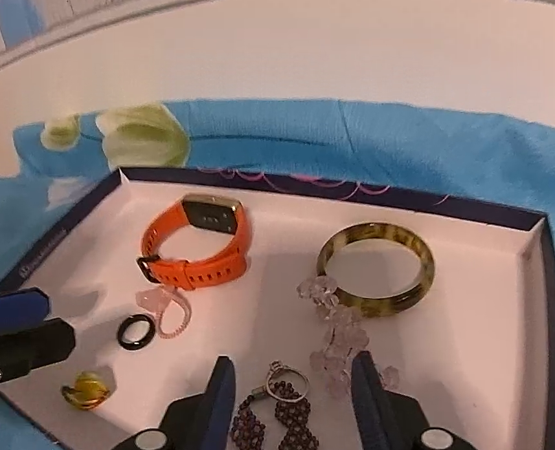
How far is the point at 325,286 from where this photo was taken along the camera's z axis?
0.19m

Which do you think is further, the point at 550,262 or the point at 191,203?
the point at 191,203

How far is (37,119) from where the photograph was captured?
456 millimetres

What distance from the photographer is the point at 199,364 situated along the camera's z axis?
0.18 m

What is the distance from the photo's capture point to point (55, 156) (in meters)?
0.44

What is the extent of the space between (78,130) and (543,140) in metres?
0.45

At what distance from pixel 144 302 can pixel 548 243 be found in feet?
0.70

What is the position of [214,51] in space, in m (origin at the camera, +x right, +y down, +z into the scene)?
(-0.053, -0.147, 0.309)

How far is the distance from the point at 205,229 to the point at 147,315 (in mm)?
72

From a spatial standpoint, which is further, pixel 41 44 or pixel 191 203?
pixel 41 44

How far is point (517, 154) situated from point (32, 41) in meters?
0.51

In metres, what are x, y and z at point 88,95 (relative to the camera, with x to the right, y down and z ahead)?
(-0.210, -0.150, 0.393)

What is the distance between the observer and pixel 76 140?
0.41m

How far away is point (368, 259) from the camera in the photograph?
0.21 metres

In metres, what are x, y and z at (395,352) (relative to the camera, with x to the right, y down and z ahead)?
(0.052, 0.056, 0.164)

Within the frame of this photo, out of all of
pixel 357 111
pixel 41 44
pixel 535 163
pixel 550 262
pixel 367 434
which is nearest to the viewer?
pixel 367 434

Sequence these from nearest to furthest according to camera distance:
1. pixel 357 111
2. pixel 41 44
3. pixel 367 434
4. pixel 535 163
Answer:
pixel 367 434 → pixel 535 163 → pixel 357 111 → pixel 41 44

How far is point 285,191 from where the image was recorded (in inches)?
9.56

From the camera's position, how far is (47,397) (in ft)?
0.56

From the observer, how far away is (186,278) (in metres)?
0.21

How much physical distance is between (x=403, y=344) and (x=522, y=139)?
170 millimetres

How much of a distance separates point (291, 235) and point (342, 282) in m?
0.05

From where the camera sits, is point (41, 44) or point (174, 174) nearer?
point (174, 174)
